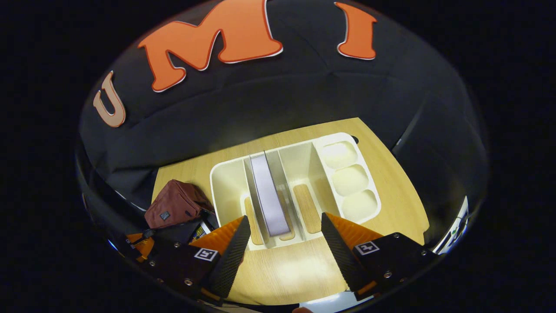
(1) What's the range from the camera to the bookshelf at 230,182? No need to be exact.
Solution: 367 millimetres.
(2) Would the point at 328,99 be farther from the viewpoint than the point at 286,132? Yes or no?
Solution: No.
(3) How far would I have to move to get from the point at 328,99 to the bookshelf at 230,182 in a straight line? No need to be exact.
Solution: 461 millimetres.
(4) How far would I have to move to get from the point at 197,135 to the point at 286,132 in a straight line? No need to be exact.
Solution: 379 millimetres.
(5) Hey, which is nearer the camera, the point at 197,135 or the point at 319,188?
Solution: The point at 319,188.
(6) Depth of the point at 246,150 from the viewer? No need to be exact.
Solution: 587 millimetres.
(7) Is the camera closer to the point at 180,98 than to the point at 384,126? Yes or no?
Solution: Yes.
